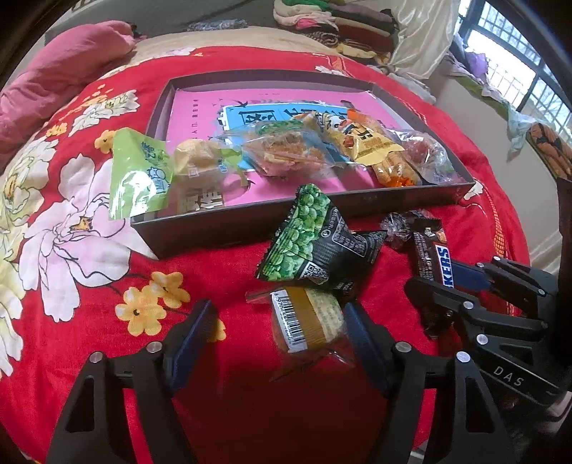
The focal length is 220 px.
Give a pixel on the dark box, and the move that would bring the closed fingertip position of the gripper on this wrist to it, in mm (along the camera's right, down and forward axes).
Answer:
(250,221), offset (-15, -46, -19)

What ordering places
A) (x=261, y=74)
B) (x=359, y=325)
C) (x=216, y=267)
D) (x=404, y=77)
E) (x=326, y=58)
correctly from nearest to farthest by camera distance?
1. (x=359, y=325)
2. (x=216, y=267)
3. (x=261, y=74)
4. (x=326, y=58)
5. (x=404, y=77)

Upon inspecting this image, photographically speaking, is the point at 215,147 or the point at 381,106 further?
the point at 381,106

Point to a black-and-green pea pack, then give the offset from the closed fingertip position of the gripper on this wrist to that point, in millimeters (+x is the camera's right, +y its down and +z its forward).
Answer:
[315, 239], offset (15, -37, -32)

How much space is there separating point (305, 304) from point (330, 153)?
113 mm

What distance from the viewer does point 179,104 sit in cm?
19.0

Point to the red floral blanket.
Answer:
(72, 250)

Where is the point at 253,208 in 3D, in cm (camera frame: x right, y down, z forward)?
(-1.3, -1.7, 10.3)

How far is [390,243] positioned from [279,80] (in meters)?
0.251

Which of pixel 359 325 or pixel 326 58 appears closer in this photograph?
pixel 359 325

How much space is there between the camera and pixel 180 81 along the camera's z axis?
0.192 meters

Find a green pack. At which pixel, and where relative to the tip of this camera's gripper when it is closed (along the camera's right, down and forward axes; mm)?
(138, 175), offset (-75, -71, -37)

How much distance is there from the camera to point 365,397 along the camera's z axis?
9.3 cm

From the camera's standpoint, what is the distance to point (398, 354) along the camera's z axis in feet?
0.217

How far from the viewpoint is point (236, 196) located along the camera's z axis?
141 mm

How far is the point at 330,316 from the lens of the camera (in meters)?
0.099

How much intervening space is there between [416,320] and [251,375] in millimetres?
108

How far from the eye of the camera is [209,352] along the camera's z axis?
95mm

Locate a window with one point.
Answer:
(518, 71)

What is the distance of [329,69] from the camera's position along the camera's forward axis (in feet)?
1.192

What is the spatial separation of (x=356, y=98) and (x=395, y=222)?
0.237m

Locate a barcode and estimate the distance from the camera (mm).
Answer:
[289,321], 93 mm

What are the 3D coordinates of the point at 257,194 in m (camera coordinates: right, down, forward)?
(-0.016, -0.033, 0.145)
